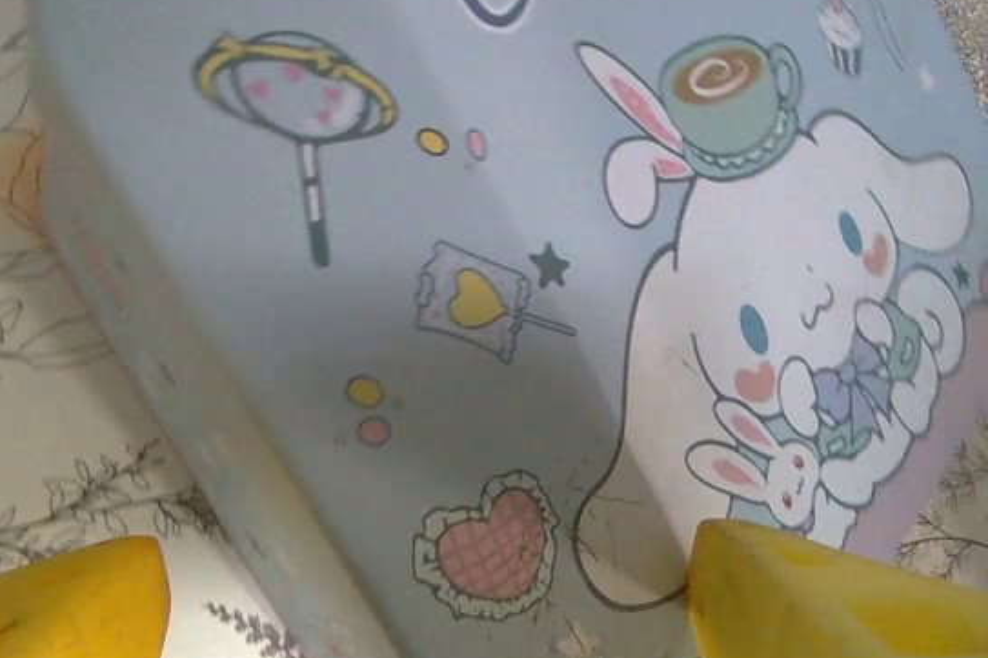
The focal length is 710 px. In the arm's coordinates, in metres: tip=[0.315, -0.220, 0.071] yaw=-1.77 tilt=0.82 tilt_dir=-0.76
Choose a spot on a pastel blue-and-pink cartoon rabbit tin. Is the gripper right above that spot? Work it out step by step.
Pastel blue-and-pink cartoon rabbit tin: at (521, 229)
Spot straight below the gripper: (425, 567)
Error right in the picture ≈ 0.003 m
Error up in the picture ≈ 0.041 m
Picture right, in the arm's axes = (cos(yaw), sin(yaw)) = (cos(-1.77), sin(-1.77)) = (-0.198, -0.980)
Picture up, in the arm's axes = (-sin(yaw), cos(yaw)) = (0.980, -0.198)
Move = error right × picture right + error up × picture up = 0.003 × (-0.198, -0.980) + 0.041 × (0.980, -0.198) = (0.040, -0.011) m
New position = tip + move = (0.315, -0.220) + (0.040, -0.011) = (0.355, -0.231) m
Distance to move = √(0.040² + (-0.011)²) = 0.041 m
Lined up (within 0.02 m)? 0.041 ≥ 0.02, so no
